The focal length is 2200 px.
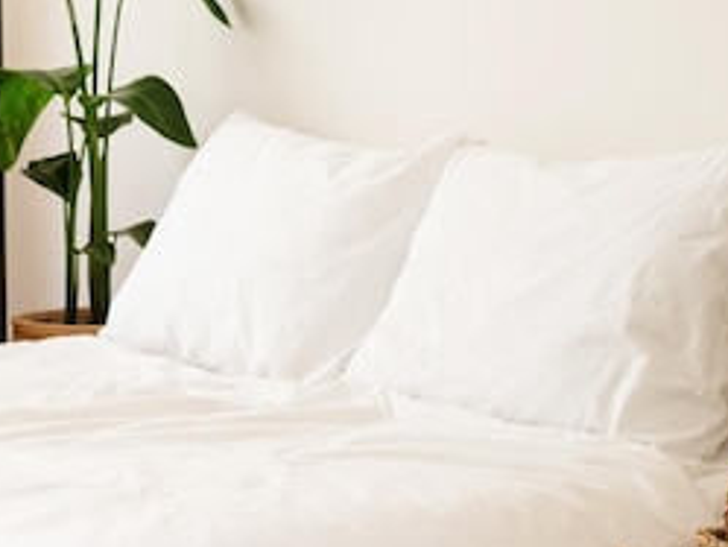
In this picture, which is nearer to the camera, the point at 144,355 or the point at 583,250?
the point at 583,250

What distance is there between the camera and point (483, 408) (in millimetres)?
2872

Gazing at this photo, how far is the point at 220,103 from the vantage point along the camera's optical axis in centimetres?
422

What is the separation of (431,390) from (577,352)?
0.84 ft

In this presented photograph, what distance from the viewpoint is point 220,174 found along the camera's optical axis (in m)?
3.64

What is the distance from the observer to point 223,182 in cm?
360

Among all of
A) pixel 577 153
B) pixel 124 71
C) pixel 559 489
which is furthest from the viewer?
pixel 124 71

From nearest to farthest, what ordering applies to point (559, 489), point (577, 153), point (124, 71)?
point (559, 489), point (577, 153), point (124, 71)

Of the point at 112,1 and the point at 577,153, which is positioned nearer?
the point at 577,153

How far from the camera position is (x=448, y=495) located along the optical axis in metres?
2.38

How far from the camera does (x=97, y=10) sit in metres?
4.22

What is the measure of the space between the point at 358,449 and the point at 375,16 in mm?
1334

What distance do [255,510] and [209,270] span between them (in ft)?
3.99

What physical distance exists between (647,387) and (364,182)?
78cm

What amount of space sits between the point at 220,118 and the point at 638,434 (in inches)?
67.5

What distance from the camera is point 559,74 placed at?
3.38 meters

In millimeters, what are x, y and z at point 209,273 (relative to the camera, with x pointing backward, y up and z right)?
(-3439, 0, -243)

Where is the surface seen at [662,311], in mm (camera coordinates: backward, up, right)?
(-2735, -47, 368)

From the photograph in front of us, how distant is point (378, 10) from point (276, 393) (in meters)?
0.92

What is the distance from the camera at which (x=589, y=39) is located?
3.31 meters

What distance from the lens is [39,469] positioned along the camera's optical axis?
248 cm

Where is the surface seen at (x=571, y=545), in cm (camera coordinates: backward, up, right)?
(-239, -29, 22)

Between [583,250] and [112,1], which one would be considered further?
[112,1]
